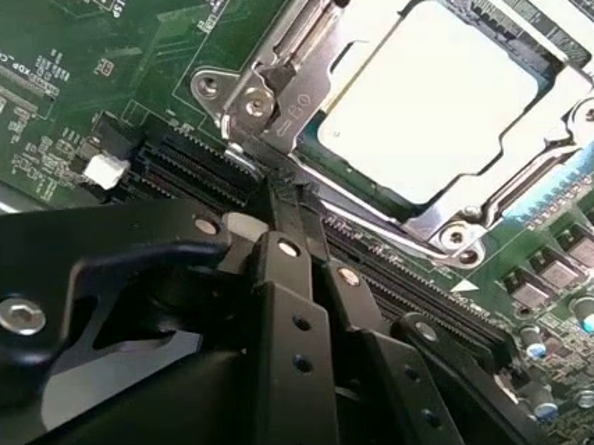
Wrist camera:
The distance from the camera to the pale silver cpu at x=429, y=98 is 139 mm.
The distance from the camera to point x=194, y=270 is 105 mm.
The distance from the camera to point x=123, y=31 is 137 mm.
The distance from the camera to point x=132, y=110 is 149 mm.
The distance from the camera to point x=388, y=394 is 87 mm.
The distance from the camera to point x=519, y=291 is 174 mm.
